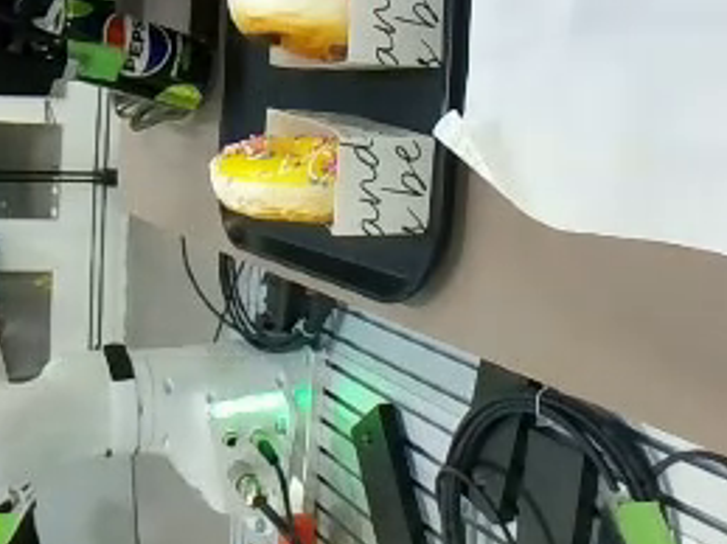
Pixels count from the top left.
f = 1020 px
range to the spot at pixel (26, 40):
0.60 m
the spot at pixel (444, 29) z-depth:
0.50 m
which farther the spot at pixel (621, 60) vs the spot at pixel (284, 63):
the spot at pixel (284, 63)
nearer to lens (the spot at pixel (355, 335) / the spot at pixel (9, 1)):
the spot at pixel (9, 1)
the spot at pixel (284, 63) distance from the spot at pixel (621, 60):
0.35 m
